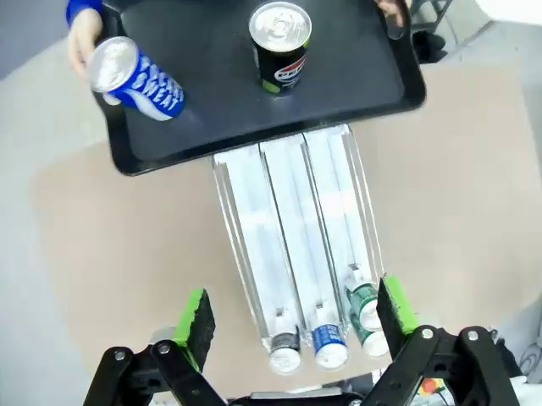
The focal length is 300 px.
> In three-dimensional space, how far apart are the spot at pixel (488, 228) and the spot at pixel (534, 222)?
15.7 cm
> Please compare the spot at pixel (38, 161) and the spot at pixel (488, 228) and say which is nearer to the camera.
the spot at pixel (488, 228)
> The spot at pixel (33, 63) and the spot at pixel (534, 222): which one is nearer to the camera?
the spot at pixel (534, 222)
